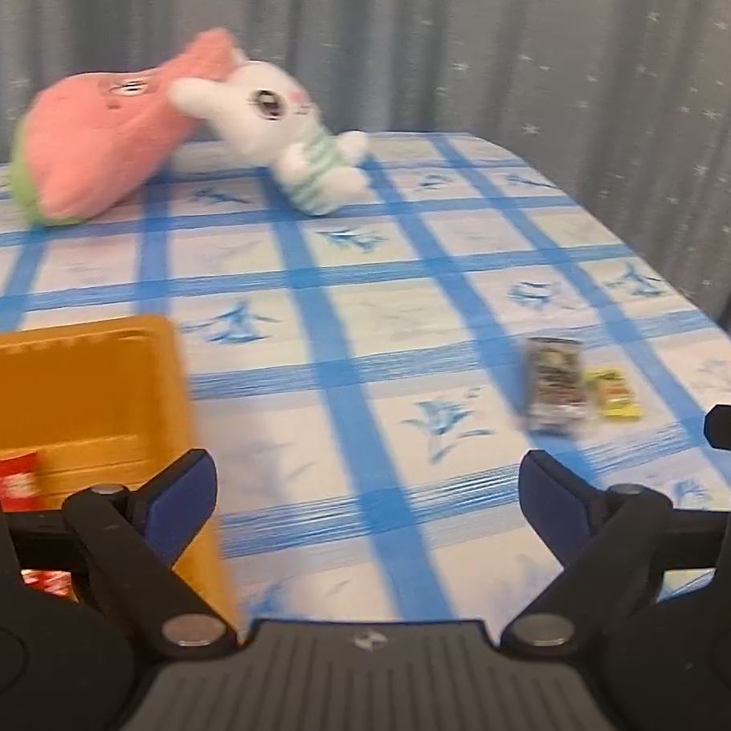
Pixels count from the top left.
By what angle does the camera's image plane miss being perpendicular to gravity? approximately 49°
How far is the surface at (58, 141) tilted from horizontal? approximately 34°
